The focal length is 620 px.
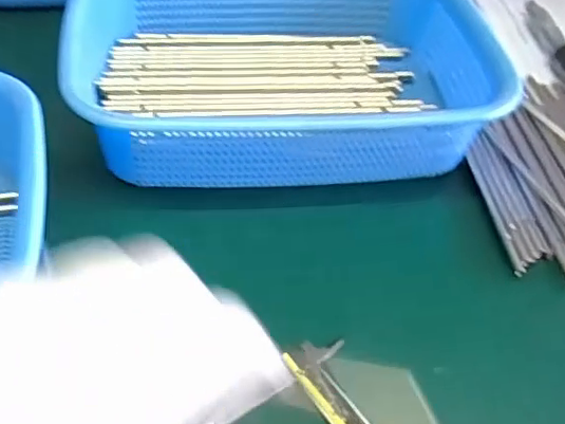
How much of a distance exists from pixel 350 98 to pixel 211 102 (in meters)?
0.098

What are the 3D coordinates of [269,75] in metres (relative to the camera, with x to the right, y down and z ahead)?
(-0.010, -0.103, 0.470)

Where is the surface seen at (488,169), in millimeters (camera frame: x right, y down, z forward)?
(142, -29, 437)

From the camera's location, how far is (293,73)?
474 mm

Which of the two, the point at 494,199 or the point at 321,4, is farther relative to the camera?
the point at 321,4

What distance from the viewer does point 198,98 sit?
1.422 ft

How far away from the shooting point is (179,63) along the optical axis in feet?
1.556

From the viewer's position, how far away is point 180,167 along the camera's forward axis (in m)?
0.401

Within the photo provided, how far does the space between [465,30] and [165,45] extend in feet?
0.747

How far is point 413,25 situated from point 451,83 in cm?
7.2

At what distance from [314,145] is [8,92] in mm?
195

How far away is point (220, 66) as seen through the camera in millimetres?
477

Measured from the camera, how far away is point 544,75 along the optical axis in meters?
0.518

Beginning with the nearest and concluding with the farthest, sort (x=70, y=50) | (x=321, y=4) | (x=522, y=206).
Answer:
(x=70, y=50) → (x=522, y=206) → (x=321, y=4)

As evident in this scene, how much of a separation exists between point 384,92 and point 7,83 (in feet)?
0.828

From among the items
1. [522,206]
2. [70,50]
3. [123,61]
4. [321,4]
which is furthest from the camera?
[321,4]

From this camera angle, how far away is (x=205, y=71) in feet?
1.536

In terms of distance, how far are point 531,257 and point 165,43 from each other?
313mm

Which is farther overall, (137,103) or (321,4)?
(321,4)

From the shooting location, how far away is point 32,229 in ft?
0.936

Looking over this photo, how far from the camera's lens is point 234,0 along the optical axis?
50.8cm

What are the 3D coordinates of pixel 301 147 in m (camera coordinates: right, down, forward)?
(0.013, -0.044, 0.426)
